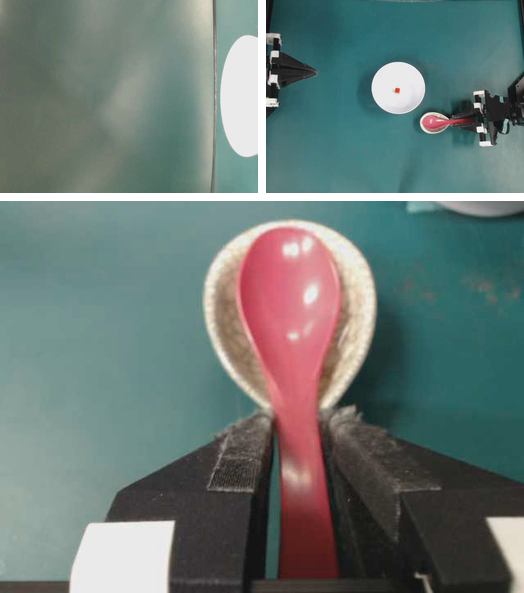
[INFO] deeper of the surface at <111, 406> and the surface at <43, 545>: surface at <111, 406>
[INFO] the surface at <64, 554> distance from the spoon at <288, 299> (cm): 11.6
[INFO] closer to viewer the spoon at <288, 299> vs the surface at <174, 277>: spoon at <288, 299>
